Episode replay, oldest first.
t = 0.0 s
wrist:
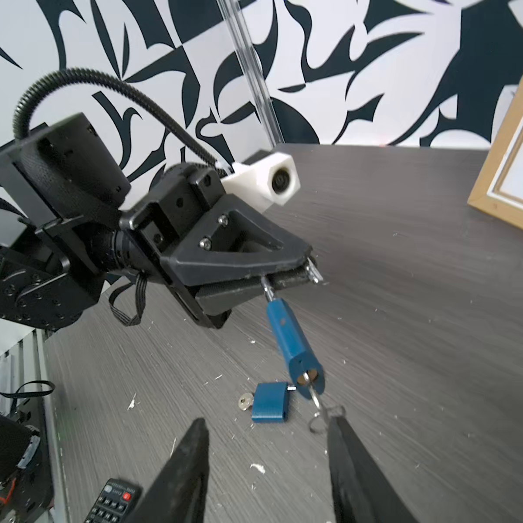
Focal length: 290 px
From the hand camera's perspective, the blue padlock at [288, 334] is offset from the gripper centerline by 0.2 inches up.
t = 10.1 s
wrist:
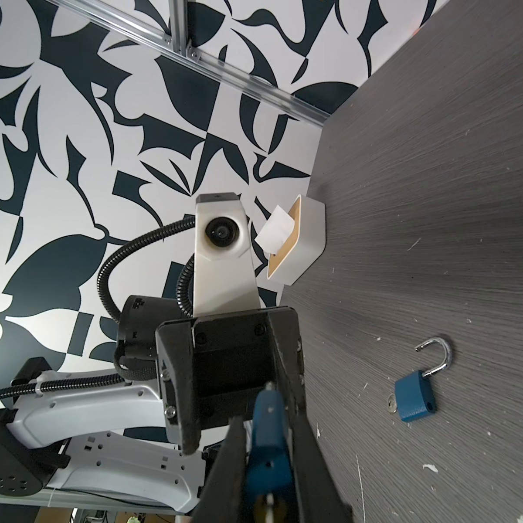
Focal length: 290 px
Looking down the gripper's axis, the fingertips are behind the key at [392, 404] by 6.2 inches.
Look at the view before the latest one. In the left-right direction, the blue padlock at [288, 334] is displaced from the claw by 0.4 inches right.
